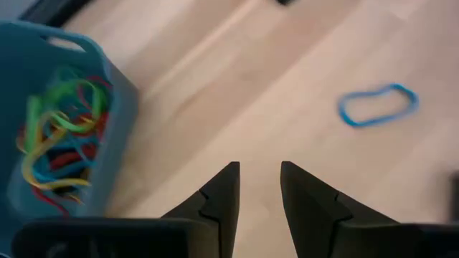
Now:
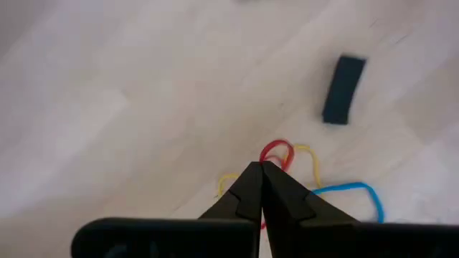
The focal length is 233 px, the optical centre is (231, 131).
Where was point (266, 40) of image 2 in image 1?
[383, 159]
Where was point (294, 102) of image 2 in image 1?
[416, 211]
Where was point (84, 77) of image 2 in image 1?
hidden
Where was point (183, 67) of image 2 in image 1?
hidden
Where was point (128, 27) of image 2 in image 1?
[268, 152]
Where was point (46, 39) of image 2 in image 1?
[205, 162]
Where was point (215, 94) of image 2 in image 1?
hidden
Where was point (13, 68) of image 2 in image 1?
[178, 185]
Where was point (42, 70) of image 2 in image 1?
[199, 186]
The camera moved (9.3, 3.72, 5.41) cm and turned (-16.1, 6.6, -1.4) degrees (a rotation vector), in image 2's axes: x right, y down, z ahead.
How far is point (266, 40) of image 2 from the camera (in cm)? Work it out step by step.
Same point in image 1: (383, 159)
Lens distortion: small
Without the rotation = (383, 159) rotated by (16.1, -6.6, 1.4) degrees = (348, 97)
Disparity in x = 348 − 266 = 82 px
Pixels from centre = 348 − 231 = 117 px
Depth = (focal length × move right − pixels from centre × move ahead) / disparity = (233 × 9.3 − 117 × 5.41) / 82 = (2166.9 − 632.97) / 82 = 1533.93 / 82 = 18.7 cm
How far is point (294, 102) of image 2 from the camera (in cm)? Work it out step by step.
Same point in image 1: (416, 211)
Lens distortion: small
Without the rotation = (416, 211) rotated by (16.1, -6.6, 1.4) degrees = (367, 143)
Disparity in x = 367 − 294 = 73 px
Pixels from centre = 367 − 231 = 136 px
Depth = (focal length × move right − pixels from centre × move ahead) / disparity = (233 × 9.3 − 136 × 5.41) / 73 = (2166.9 − 735.76) / 73 = 1431.14 / 73 = 19.6 cm
